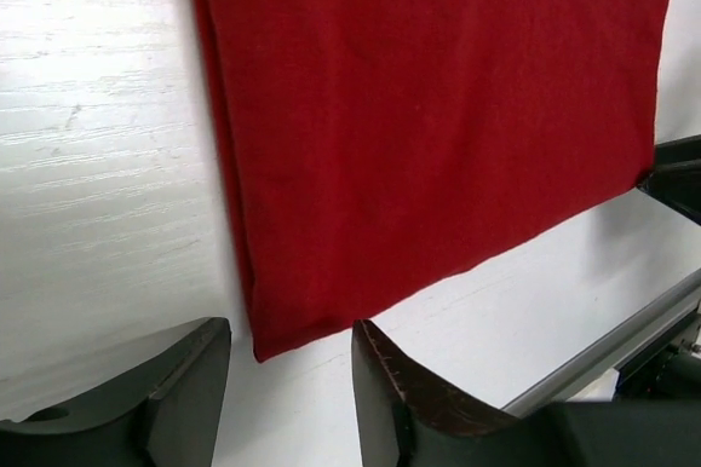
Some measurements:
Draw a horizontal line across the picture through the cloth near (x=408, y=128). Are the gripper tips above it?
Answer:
No.
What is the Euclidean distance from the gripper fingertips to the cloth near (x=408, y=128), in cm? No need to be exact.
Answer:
8 centimetres.
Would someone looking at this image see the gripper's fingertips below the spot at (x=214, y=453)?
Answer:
No.
